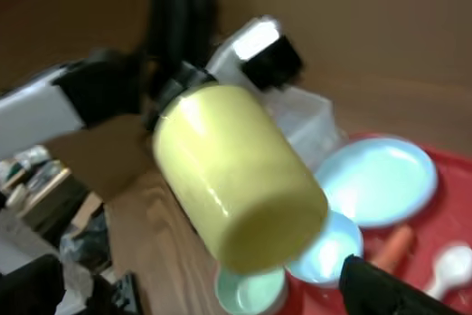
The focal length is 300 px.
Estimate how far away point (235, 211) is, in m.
0.122
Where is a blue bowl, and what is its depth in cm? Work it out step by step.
Pixel: (316, 268)
Endpoints: (307, 282), (354, 222)
Size in the image = sqrt((354 - 307)^2 + (282 - 222)^2) = 76 px
Actual size: about 11.0 cm
Distance = focal length * actual size / size in the image = 300 * 11.0 / 76 = 43.4 cm
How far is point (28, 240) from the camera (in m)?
0.394
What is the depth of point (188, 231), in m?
0.683
